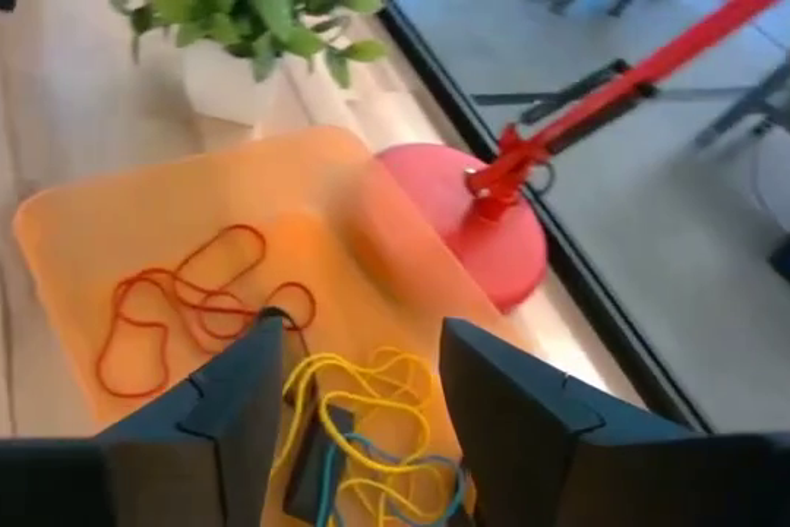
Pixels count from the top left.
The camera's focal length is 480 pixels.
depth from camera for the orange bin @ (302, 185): 31.2 cm
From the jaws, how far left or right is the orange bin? left: 2.7 cm
